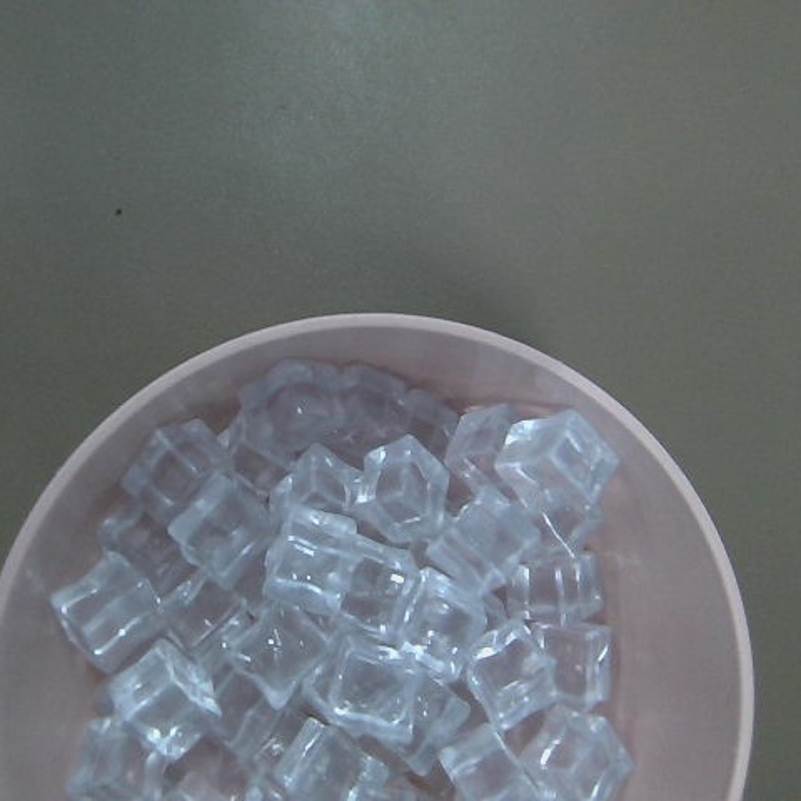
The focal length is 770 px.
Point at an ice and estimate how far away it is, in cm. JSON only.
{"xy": [105, 609], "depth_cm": 22.5}
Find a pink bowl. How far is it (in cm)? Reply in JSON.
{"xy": [681, 710], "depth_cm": 22.4}
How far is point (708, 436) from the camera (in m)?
0.306
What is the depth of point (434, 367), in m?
0.229
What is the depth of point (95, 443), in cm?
19.4
